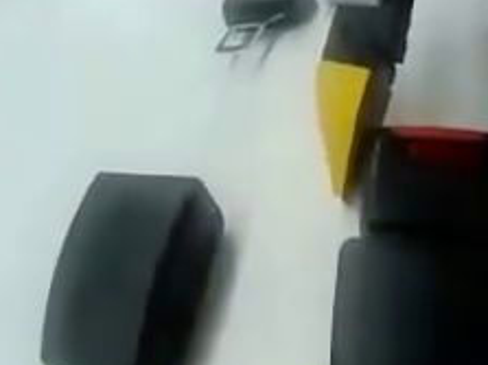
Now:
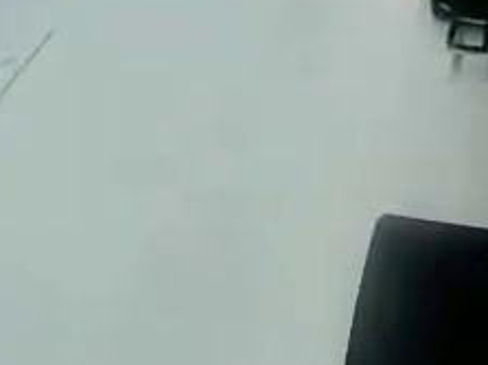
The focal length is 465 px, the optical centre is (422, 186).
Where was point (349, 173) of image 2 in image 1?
[127, 152]
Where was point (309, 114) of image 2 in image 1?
[116, 112]
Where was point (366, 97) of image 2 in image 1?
[159, 94]
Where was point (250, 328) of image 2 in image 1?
[40, 267]
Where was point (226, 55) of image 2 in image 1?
[75, 75]
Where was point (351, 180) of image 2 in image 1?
[128, 156]
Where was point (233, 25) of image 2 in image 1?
[87, 50]
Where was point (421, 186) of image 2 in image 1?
[173, 156]
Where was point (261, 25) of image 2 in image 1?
[106, 48]
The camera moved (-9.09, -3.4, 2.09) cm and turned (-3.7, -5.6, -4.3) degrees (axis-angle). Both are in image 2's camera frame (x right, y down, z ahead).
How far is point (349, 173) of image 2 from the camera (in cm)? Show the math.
In image 1: (127, 152)
Lens distortion: too large to triangulate
Estimated depth ~ 18.0 cm
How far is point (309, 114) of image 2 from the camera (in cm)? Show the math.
In image 1: (116, 112)
Lens distortion: too large to triangulate
Estimated depth ~ 20.1 cm
